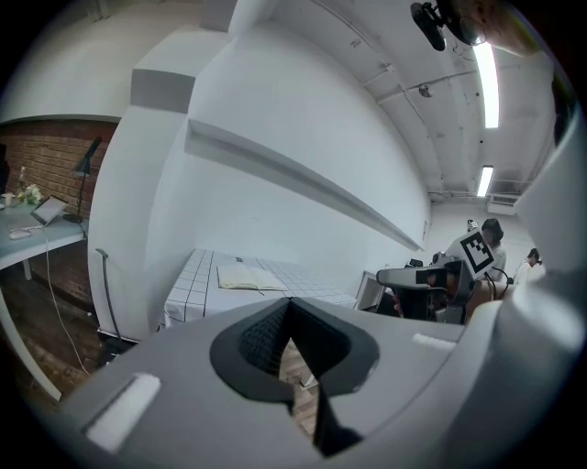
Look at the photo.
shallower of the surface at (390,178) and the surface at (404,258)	surface at (390,178)
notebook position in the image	(249,274)
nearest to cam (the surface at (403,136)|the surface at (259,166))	surface at (259,166)
